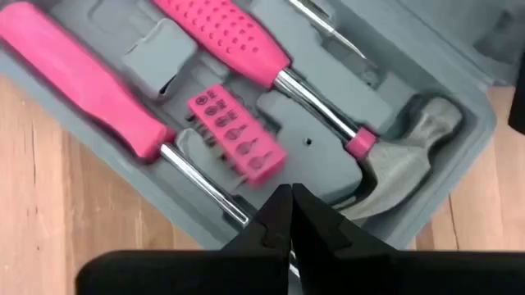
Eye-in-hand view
> What is the distance between the camera and the pink-handled screwdriver? (in inches)
4.4 in.
> the pink bit holder how wide
(in inches)
0.7 in.
> Roughly how long would you say the pink bit holder is? (in inches)
1.7 in.
> Tell me how far into the scene the pink bit holder sits, measured from the camera. (in inches)
4.2 in.
